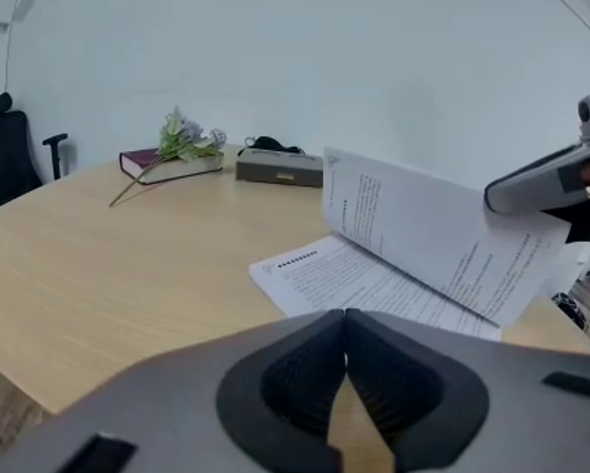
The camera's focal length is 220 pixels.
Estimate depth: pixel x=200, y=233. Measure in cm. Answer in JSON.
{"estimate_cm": 32.2}

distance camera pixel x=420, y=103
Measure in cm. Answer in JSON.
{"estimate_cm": 77.3}

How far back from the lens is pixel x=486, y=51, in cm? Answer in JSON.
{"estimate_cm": 58.5}

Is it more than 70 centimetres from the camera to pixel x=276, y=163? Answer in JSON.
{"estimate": false}

